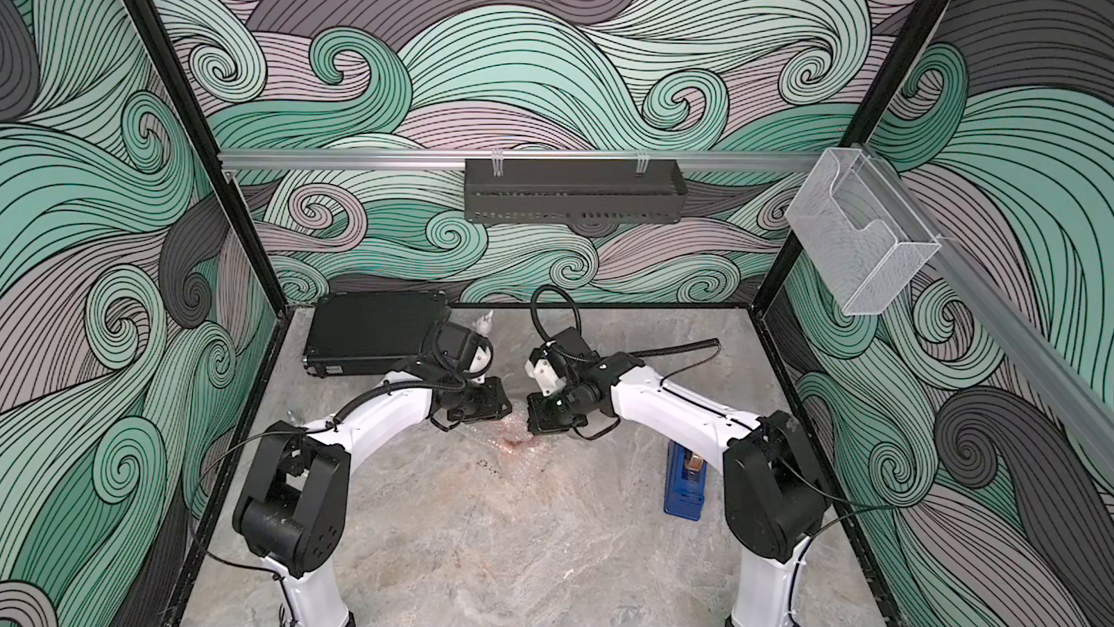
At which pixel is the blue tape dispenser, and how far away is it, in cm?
(684, 495), 85.8 cm
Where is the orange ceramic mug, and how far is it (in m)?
(510, 441), 0.882 m
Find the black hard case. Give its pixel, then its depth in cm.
(356, 324), 113.4 cm
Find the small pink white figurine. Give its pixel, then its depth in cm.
(483, 325), 109.8 cm
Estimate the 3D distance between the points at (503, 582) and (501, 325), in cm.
56.7
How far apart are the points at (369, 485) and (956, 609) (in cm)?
94.8
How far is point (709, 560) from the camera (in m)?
0.85
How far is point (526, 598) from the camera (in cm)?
81.5
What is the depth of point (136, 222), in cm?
78.8
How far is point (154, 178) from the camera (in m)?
0.83
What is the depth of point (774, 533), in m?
0.49
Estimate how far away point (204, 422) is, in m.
0.97
